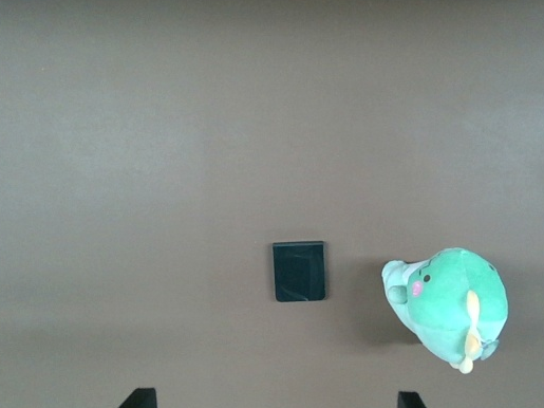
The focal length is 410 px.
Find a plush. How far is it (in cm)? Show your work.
Position in the image: (449, 297)
Opposite edges: (414, 332), (488, 262)
Size in pixels = √((488 - 414)² + (332 - 262)²) = 102 px
Actual size ≈ 10.9 cm
Distance = focal length × actual size / size in pixels = 410 × 10.9 / 102 = 43.8 cm
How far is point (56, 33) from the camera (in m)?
0.543
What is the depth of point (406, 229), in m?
0.577
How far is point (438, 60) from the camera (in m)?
0.543
